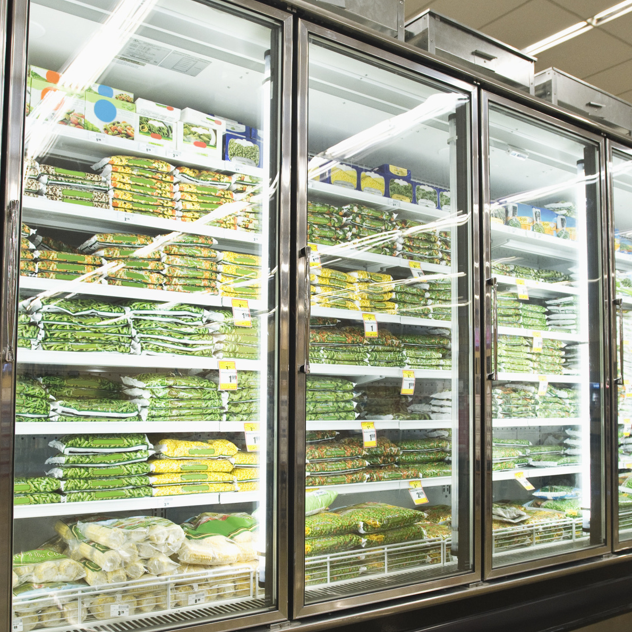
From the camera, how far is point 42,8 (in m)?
2.05

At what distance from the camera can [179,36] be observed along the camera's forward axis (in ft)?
7.33

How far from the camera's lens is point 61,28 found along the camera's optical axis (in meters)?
2.17

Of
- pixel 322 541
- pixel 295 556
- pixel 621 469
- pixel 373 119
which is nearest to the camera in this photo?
pixel 295 556

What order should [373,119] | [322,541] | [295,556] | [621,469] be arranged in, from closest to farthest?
1. [295,556]
2. [322,541]
3. [373,119]
4. [621,469]

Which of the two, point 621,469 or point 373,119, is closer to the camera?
point 373,119

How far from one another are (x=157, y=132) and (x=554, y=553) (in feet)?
8.02

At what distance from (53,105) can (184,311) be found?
833mm

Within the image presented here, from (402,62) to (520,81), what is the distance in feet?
2.53

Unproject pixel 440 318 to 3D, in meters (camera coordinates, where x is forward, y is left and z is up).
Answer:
(2.88, -0.56, -0.01)

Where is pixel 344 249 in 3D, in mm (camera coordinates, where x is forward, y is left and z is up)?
(2826, -125, 294)

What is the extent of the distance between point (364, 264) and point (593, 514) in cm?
163

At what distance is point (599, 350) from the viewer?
3193 mm

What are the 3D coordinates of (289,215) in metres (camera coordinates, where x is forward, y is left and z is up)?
(2.16, 0.09, 0.34)

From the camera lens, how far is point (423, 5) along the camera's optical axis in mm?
4263

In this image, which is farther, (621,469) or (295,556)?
(621,469)

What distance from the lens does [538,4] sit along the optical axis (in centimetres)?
423

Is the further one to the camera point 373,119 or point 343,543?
point 373,119

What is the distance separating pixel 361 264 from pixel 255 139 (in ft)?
2.47

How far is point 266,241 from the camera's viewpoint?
2184 millimetres

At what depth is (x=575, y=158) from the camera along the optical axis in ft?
11.2

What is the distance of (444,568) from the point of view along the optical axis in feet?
8.40

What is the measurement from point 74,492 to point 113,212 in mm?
931
